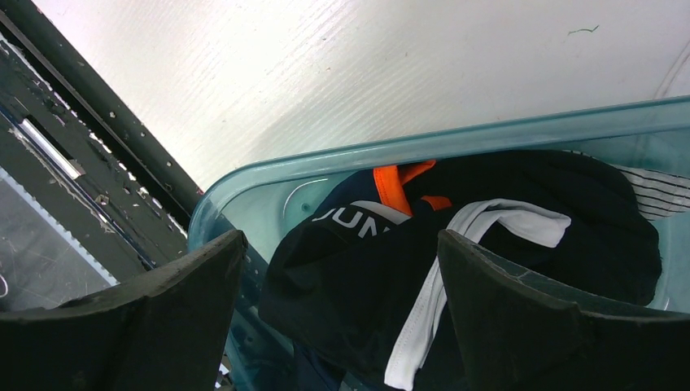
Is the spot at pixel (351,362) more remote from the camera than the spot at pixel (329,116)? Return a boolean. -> false
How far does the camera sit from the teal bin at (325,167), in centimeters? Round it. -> 20 centimetres
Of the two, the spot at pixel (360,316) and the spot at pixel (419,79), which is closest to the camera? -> the spot at pixel (360,316)
